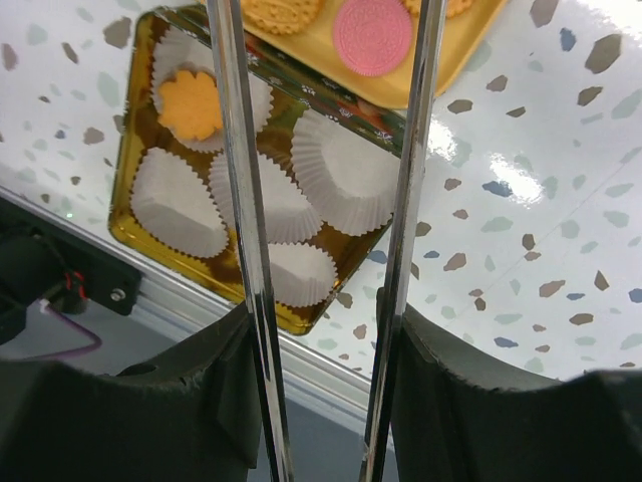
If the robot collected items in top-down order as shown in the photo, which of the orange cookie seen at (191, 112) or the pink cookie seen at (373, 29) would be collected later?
The orange cookie
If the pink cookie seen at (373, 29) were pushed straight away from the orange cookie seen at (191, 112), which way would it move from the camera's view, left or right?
Right
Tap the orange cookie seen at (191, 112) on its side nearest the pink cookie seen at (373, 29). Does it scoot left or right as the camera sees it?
Left
